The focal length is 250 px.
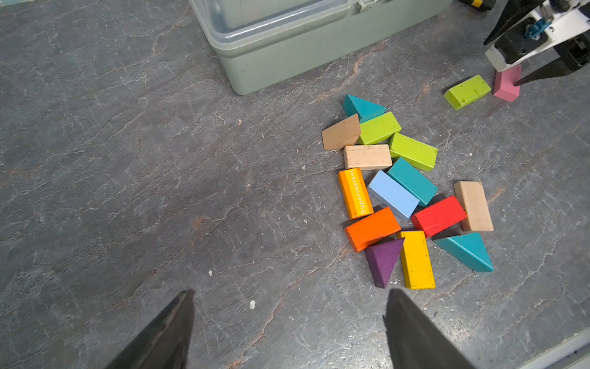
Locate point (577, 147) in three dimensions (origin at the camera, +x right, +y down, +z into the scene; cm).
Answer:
(41.0, -5.2, 37.3)

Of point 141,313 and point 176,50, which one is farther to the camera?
point 176,50

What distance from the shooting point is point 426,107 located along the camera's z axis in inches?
15.00

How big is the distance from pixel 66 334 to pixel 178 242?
13.9 cm

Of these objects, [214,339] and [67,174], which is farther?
[67,174]

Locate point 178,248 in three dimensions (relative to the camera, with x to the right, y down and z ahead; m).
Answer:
(-0.140, 0.071, 0.306)

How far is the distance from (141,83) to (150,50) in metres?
0.061

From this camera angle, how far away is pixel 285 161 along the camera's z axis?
0.345 metres

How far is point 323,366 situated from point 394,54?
0.424 metres

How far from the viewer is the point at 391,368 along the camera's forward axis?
0.283m

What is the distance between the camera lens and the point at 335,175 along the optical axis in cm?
34.3

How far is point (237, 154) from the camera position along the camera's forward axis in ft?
1.131

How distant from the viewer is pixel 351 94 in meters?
0.383

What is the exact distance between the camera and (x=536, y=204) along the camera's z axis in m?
0.345

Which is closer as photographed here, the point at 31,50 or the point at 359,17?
the point at 359,17

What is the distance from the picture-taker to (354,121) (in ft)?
1.070

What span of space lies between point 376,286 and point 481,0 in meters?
0.496

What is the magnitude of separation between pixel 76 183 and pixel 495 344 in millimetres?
533

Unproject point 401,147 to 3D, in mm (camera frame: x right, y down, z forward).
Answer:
(143, -48, 342)

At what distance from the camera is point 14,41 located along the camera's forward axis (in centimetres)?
38.1

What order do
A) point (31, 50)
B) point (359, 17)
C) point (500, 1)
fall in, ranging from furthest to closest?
point (500, 1)
point (31, 50)
point (359, 17)

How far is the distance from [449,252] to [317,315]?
0.175 meters

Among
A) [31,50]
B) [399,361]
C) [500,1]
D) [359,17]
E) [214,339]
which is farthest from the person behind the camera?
[500,1]
